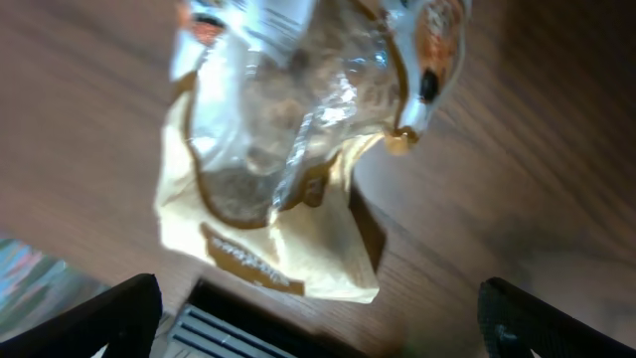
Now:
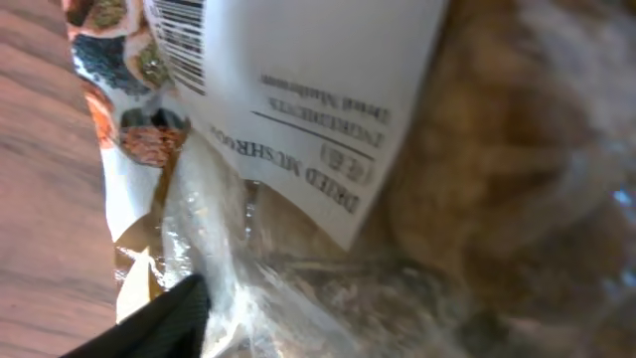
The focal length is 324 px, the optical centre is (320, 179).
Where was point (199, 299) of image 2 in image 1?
on the gripper
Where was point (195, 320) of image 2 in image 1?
on the gripper
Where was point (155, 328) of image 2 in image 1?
on the gripper
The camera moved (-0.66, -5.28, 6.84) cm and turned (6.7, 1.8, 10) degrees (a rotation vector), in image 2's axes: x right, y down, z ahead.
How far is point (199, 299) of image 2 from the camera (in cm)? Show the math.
Same point in image 1: it moves with the camera, so can't triangulate
Depth by eye ~ 8.8 cm
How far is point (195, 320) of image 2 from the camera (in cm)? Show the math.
Same point in image 1: it moves with the camera, so can't triangulate
Depth by eye ~ 8.5 cm
